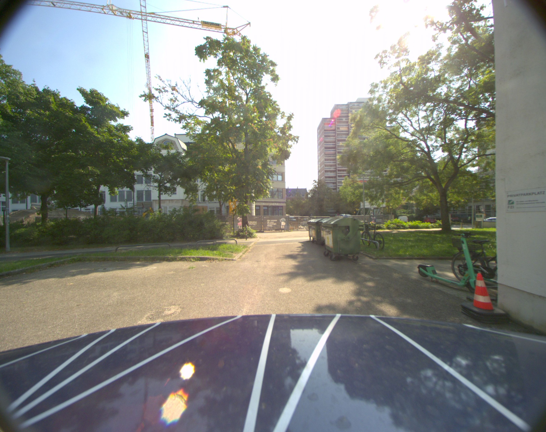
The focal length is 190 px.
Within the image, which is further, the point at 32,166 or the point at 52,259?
the point at 32,166

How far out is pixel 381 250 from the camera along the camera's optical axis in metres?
7.71

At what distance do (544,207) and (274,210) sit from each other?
43032 mm

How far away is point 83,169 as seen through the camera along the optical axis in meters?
13.8

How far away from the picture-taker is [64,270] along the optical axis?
6.20 meters

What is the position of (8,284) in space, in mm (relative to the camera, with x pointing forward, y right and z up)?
(4988, -6904, -1718)

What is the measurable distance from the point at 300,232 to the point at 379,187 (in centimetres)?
898

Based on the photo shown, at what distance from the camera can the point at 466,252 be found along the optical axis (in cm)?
373

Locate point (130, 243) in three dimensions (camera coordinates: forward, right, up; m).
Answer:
(12.50, -9.33, -1.63)

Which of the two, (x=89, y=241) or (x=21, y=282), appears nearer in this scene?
(x=21, y=282)

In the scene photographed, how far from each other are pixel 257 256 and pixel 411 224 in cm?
2261

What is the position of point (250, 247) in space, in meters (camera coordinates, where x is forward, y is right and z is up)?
(10.27, -1.25, -1.58)

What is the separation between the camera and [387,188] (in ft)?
61.1

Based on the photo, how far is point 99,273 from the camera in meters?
5.81

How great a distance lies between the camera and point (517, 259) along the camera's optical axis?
2.50m

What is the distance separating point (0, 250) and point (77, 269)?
9018 mm

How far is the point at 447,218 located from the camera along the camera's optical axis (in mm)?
14687

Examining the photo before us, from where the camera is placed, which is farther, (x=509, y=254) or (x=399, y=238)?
(x=399, y=238)

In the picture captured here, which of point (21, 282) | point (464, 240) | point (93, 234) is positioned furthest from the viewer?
point (93, 234)

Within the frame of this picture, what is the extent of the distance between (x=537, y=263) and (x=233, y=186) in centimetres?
1218

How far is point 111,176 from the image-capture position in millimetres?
12283

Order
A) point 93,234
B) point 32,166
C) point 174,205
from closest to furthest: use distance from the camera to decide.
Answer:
point 93,234 → point 32,166 → point 174,205

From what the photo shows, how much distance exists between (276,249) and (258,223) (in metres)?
13.3
